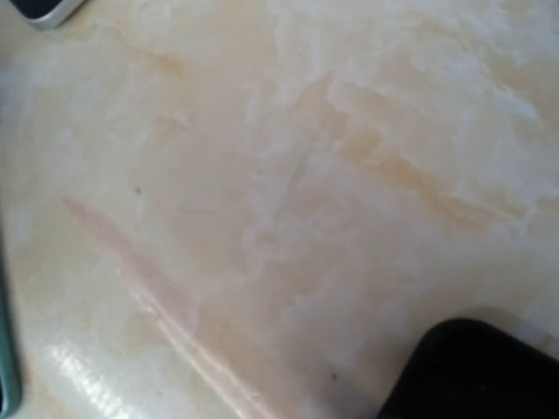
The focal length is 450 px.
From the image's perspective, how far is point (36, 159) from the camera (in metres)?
0.163

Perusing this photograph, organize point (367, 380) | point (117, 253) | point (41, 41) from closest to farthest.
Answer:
point (367, 380), point (117, 253), point (41, 41)

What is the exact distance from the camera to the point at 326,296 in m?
0.135

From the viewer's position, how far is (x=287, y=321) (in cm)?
13.6

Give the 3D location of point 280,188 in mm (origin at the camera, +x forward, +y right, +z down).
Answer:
(144, 2, -7)

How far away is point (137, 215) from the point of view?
0.151 metres

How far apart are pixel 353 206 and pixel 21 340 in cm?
13.0

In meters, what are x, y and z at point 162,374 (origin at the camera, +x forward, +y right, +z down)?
(0.139, -0.037, 0.054)

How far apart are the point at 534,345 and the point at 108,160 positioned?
0.156 m

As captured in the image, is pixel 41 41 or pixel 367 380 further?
pixel 41 41

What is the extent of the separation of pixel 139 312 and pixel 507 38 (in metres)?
0.159

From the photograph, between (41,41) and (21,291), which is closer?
(21,291)

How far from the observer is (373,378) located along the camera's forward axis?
128 mm

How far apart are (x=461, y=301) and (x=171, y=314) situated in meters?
0.092

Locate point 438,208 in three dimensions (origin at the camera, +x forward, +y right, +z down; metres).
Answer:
(0.134, 0.051, 0.000)

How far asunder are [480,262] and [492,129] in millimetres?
44

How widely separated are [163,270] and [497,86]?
0.420ft

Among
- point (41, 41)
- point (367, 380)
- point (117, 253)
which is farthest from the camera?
point (41, 41)

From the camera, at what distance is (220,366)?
5.38 inches

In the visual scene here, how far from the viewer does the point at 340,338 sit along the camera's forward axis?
0.434 ft

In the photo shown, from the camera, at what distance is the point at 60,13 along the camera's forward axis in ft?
0.547

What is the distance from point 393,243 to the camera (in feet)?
0.442
